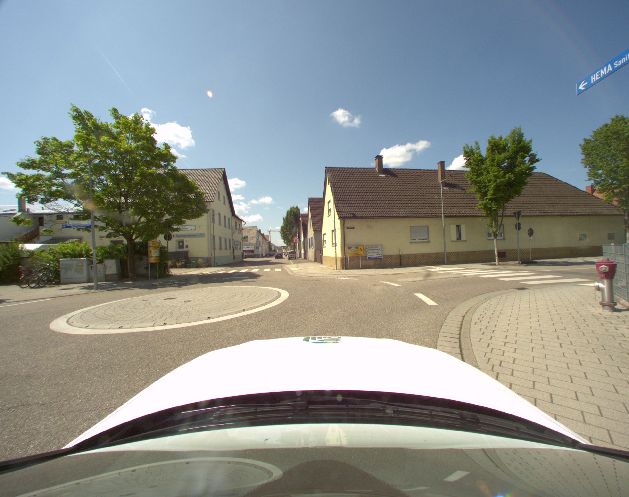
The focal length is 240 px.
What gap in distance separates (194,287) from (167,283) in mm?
4370

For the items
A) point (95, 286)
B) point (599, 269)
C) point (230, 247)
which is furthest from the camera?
point (230, 247)

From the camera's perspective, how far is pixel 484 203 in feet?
52.4

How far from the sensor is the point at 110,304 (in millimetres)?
7309

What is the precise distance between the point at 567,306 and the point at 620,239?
28224mm

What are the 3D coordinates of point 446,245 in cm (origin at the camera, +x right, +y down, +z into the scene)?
(1030, -15, 1896)

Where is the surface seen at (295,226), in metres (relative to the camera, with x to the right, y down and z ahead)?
(-4.33, -3.70, 43.32)

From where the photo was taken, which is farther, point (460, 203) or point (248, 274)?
point (460, 203)

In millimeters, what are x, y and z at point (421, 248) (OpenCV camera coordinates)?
(8093, 80, 18592)

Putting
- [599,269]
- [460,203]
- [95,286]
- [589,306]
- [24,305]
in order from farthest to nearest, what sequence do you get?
[460,203], [95,286], [24,305], [589,306], [599,269]

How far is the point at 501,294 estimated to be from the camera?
284 inches

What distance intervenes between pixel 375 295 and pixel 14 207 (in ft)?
159

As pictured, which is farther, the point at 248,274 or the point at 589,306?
the point at 248,274

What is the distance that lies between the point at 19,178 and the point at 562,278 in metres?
26.5

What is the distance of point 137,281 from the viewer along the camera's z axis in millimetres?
14726

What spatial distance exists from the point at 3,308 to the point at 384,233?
18.8 m

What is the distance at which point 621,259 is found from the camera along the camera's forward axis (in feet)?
57.3

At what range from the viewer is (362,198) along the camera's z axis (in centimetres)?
1903

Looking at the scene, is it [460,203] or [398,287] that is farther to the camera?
[460,203]

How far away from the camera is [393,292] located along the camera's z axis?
783 centimetres

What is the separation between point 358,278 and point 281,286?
447 cm

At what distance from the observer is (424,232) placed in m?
18.7

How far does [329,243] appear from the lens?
21565 mm
